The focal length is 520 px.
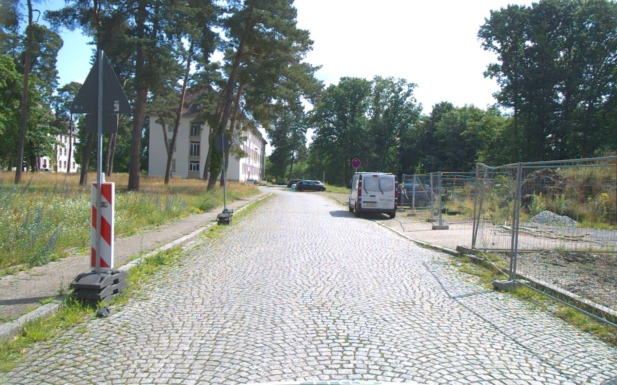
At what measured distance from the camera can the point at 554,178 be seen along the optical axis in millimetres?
25809

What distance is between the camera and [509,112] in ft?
246

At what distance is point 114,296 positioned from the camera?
6378 millimetres

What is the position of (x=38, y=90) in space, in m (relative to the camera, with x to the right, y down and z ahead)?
(-38.39, -13.15, 72.38)

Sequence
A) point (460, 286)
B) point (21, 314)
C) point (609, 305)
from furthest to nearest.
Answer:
point (460, 286) > point (609, 305) > point (21, 314)

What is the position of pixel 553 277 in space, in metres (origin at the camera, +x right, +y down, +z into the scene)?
(4.38, 1.54, 9.48)

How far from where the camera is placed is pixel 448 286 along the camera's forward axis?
8.16 meters

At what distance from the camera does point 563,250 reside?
1125 centimetres

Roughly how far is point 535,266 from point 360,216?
42.9 feet

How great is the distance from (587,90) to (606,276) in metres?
64.7

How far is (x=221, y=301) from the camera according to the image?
6.56 meters

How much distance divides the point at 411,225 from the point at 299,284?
12640 mm

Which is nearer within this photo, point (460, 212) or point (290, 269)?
point (290, 269)

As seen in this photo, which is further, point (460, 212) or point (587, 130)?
point (587, 130)

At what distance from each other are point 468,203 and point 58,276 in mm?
22090

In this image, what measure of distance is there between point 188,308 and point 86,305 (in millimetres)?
1166

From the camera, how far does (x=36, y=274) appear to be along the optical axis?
7458 mm

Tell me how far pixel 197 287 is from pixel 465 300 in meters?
3.76

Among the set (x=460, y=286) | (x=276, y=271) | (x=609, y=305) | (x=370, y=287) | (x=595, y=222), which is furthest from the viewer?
(x=595, y=222)

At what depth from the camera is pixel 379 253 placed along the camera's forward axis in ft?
37.8

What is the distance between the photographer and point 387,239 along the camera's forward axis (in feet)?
47.0

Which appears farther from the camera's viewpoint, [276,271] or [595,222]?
[595,222]

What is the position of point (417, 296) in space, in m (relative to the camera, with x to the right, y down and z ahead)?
(1.45, 1.42, 7.22)
